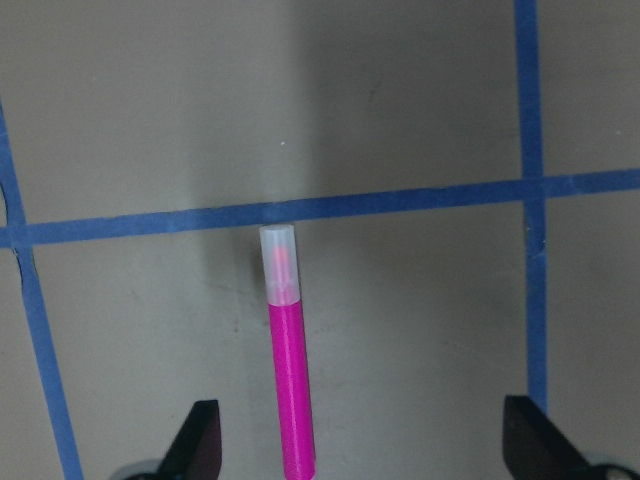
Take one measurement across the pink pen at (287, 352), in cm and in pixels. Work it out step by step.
Real size ~ 1.6 cm
Edges: (272, 354), (305, 351)
Size in the image = sqrt((305 - 272)**2 + (354 - 351)**2) = 33 px
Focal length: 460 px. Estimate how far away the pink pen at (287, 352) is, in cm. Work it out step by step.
Distance from the camera = focal length * real size / size in the image = 460 * 1.6 / 33 = 22.3 cm
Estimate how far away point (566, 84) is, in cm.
20.8
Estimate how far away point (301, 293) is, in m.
0.226
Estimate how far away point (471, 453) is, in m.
0.242
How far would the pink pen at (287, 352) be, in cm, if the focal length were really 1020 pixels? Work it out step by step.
Distance from the camera = focal length * real size / size in the image = 1020 * 1.6 / 33 = 49.5 cm
